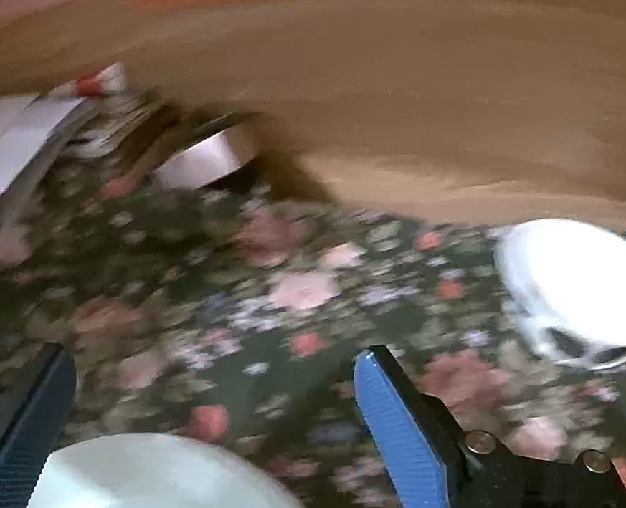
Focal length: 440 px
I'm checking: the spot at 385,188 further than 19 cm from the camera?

Yes

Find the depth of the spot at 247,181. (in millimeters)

375 mm

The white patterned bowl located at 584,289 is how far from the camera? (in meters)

0.312 m

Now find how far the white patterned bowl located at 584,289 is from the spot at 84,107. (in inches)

17.1 in

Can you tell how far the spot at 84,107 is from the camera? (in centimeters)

31.3 cm

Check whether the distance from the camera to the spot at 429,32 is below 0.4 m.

Yes

